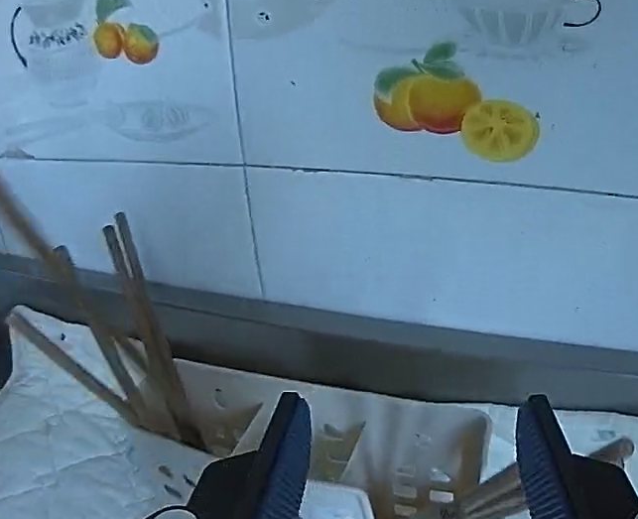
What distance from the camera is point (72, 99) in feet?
1.52

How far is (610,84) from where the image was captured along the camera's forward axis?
0.30 metres

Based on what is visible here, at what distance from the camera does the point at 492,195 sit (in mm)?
358

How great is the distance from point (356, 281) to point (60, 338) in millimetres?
311

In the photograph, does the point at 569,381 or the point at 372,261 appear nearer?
the point at 569,381

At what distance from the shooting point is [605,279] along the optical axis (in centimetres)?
34.9

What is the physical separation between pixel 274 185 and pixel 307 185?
25 millimetres

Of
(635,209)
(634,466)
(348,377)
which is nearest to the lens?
(635,209)

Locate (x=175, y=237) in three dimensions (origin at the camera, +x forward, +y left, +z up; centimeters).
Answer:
(48.4, 11.6, 1.7)

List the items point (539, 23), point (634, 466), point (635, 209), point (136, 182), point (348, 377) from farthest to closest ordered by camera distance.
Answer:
1. point (136, 182)
2. point (348, 377)
3. point (634, 466)
4. point (635, 209)
5. point (539, 23)

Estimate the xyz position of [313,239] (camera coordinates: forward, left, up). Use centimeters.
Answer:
(42.9, 0.4, 1.4)

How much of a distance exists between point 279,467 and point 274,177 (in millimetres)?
332

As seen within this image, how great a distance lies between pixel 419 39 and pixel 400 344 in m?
0.20

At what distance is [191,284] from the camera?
49.9 cm

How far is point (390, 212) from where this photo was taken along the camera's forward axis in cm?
39.2

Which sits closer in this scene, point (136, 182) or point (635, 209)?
point (635, 209)

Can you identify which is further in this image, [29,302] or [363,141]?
[29,302]

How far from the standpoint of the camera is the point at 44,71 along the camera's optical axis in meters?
0.47

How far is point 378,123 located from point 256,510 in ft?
1.01

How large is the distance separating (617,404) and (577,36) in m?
0.23

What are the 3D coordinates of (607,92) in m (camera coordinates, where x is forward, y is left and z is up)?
(0.300, -0.156, 0.093)

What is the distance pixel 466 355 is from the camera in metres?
0.39

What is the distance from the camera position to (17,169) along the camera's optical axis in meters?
0.54
